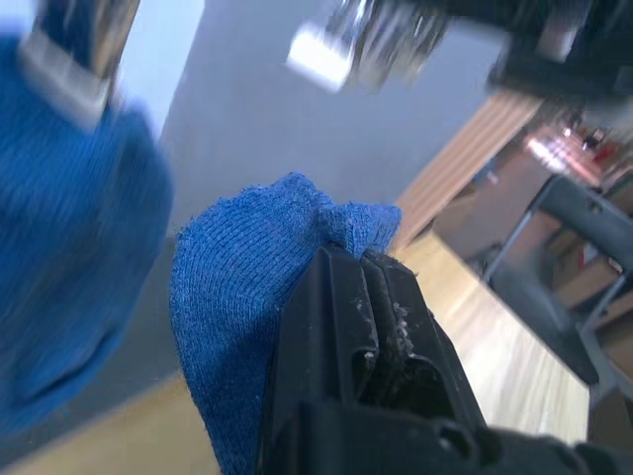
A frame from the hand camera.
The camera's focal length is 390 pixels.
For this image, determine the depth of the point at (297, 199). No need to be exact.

12 centimetres

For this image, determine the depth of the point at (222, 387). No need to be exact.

9 centimetres

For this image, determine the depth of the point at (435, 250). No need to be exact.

54 centimetres

